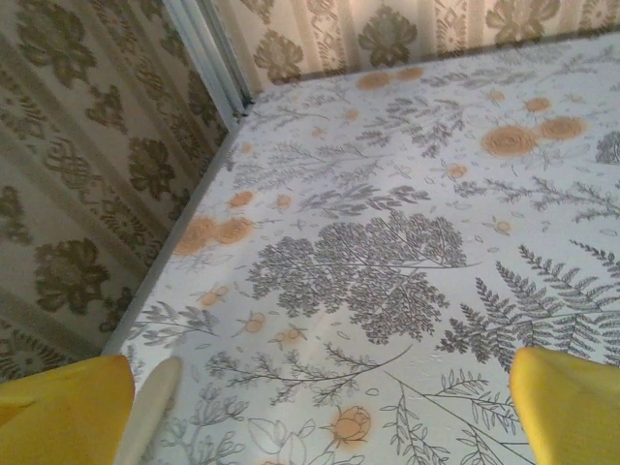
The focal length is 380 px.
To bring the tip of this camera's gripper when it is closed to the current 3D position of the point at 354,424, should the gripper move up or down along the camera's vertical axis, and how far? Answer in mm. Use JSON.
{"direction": "down", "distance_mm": 68}

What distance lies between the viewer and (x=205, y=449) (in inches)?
8.36

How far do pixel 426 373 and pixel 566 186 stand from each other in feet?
0.556

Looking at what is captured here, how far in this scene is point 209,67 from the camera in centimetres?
48.0

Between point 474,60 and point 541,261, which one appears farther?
point 474,60

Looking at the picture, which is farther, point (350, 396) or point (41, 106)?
point (41, 106)

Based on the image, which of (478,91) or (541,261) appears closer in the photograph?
(541,261)

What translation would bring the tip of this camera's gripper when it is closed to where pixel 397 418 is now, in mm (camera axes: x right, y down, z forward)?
(42, 63, 103)

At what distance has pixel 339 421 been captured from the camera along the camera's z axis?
20.3 centimetres

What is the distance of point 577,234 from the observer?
0.237 metres

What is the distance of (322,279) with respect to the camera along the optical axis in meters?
0.269

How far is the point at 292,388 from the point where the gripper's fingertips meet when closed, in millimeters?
141

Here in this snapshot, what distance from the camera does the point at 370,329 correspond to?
0.233 metres

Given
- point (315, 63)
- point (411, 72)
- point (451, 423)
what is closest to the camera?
point (451, 423)

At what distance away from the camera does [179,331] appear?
0.272 meters

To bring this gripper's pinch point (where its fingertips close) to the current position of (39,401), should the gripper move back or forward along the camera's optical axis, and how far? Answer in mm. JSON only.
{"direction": "back", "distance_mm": 24}

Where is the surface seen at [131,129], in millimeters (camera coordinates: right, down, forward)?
(-185, -105, 380)

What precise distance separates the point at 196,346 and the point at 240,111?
1.176 ft

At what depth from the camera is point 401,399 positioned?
0.202 m

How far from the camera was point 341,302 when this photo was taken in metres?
0.252

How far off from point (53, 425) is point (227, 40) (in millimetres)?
505

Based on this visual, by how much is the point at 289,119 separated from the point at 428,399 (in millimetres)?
326

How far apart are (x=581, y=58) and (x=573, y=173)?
0.164 metres

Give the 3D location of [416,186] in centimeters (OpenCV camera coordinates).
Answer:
(8.3, -3.8, 30.4)

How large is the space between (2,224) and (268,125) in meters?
0.263

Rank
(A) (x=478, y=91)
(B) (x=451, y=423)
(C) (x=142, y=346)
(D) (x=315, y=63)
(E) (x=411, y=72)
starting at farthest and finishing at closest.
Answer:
(D) (x=315, y=63) → (E) (x=411, y=72) → (A) (x=478, y=91) → (C) (x=142, y=346) → (B) (x=451, y=423)

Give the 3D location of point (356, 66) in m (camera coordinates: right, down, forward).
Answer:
(0.054, -0.212, 0.478)
